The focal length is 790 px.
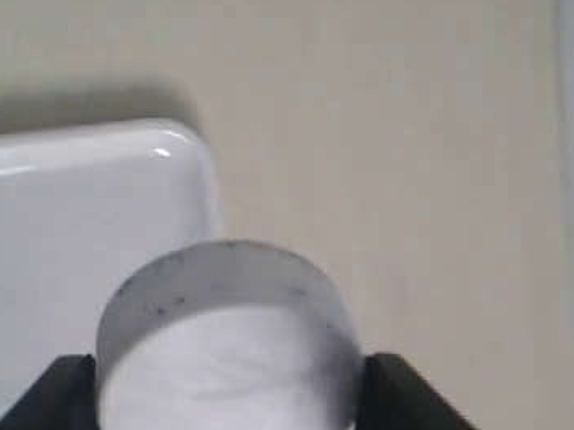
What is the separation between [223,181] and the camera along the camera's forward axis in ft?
1.332

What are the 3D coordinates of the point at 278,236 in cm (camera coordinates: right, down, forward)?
(-0.4, 1.2, 42.9)

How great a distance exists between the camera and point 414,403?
98mm

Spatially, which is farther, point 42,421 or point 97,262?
point 97,262

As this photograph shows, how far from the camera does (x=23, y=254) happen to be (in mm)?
355

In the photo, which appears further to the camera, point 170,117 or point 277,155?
point 277,155

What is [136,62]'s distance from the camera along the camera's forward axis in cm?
37.1

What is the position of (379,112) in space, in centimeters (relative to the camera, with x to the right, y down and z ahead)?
(5.2, -5.8, 45.3)

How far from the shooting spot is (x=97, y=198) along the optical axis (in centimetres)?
36.9

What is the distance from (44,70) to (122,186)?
65 millimetres

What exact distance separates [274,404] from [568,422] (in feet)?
1.723

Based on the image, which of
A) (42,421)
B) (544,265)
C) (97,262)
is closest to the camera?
(42,421)

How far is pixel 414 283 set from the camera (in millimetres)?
485

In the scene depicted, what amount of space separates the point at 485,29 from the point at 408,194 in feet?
0.363

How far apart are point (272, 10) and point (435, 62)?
0.374 feet

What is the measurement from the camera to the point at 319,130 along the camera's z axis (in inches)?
17.05

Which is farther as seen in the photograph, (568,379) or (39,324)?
(568,379)

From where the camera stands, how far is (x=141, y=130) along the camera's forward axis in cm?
37.1

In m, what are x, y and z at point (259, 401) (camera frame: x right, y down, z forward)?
(-0.003, 0.023, 0.100)

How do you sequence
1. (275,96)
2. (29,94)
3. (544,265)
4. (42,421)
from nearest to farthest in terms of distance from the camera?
1. (42,421)
2. (29,94)
3. (275,96)
4. (544,265)

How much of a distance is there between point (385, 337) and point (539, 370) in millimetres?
136

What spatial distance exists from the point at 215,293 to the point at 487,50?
0.422 metres

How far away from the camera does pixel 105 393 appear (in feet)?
0.345
